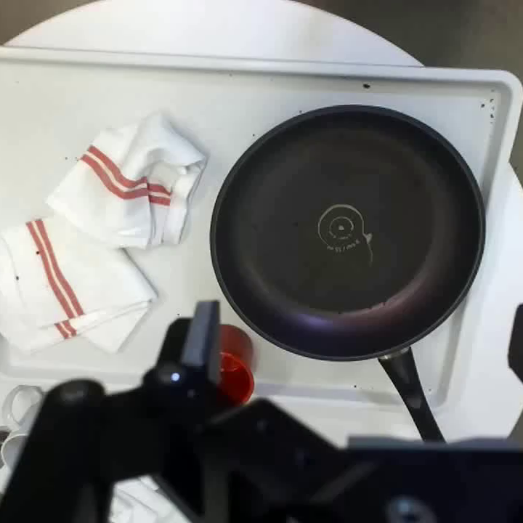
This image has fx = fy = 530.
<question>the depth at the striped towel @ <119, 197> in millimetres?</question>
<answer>587 mm</answer>
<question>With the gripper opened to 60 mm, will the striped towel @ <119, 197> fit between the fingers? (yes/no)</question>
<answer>no</answer>
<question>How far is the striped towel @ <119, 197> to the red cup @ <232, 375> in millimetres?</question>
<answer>282 mm</answer>
